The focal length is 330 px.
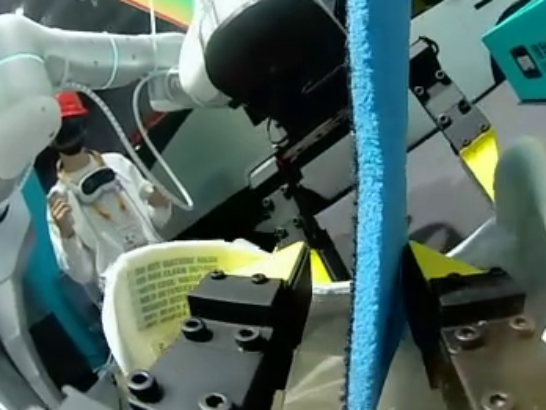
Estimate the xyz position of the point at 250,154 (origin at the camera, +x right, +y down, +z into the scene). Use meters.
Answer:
(-0.187, -0.398, 2.678)

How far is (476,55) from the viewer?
2.008m

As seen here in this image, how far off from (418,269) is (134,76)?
609 millimetres

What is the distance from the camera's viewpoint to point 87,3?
440.0 cm

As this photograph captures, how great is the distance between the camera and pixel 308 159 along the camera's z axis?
203mm

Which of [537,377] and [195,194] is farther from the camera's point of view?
[195,194]

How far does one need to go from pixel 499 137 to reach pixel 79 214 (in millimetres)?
1307

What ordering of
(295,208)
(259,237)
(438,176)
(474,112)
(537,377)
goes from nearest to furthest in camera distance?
(537,377)
(474,112)
(295,208)
(438,176)
(259,237)

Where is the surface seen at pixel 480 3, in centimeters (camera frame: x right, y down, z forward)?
(157.0, -152.2, 184.9)

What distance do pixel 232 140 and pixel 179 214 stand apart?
867 mm

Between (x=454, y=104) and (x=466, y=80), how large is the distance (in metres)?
2.553

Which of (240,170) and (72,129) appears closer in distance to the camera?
(72,129)

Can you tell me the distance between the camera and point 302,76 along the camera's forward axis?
17.0cm

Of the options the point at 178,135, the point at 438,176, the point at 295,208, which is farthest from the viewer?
the point at 178,135

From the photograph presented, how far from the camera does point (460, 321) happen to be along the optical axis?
0.068m

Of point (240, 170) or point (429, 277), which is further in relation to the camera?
point (240, 170)

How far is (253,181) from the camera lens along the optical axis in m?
0.207

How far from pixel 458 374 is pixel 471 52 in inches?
106.47

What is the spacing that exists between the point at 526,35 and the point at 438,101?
0.332 meters

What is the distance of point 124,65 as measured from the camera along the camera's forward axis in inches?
20.29

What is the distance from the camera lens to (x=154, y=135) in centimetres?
308.8

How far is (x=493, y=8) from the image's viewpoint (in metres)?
1.832

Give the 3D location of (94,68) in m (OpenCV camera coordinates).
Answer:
(-0.306, -0.195, 0.461)
